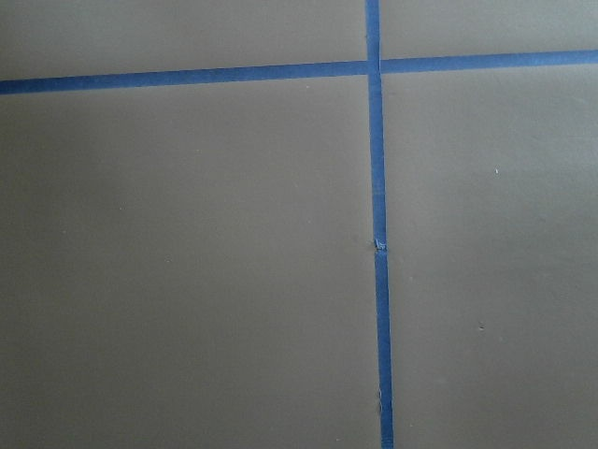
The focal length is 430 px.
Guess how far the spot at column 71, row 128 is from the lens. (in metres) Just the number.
0.323
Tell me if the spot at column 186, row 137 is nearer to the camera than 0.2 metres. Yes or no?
no
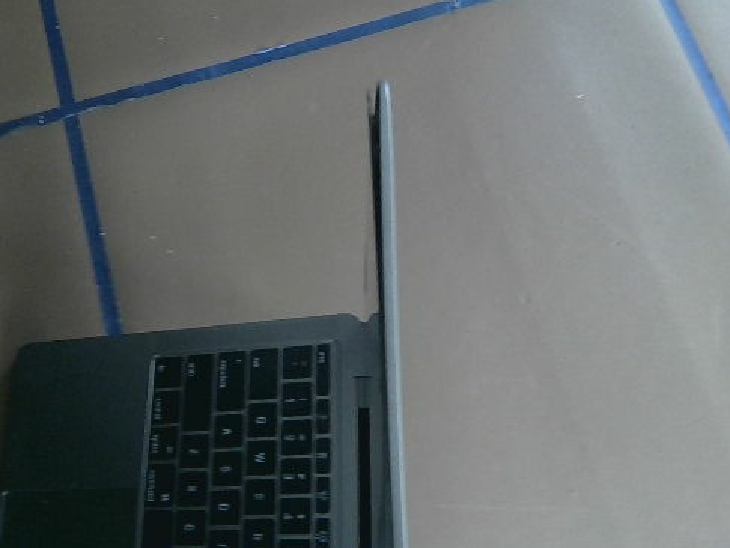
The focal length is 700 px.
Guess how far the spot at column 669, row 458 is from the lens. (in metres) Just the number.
0.385
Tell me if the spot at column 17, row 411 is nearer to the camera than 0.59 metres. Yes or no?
yes
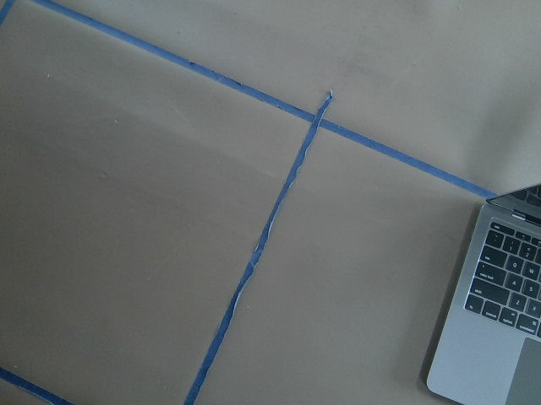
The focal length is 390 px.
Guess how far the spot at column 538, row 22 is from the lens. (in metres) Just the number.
0.473
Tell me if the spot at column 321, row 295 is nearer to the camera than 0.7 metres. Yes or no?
yes
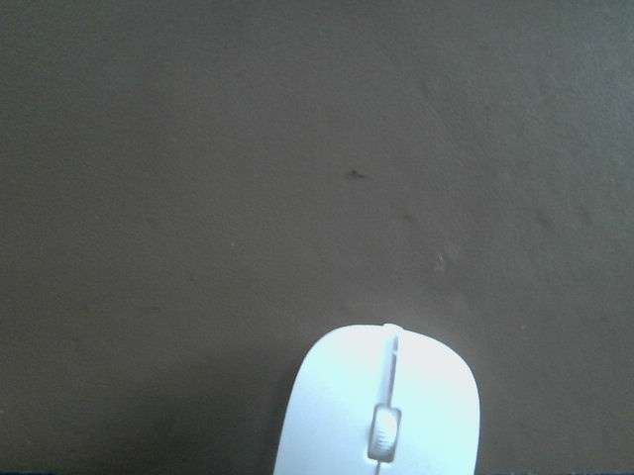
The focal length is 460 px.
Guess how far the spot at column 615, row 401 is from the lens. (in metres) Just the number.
0.150
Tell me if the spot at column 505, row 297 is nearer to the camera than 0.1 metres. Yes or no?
no
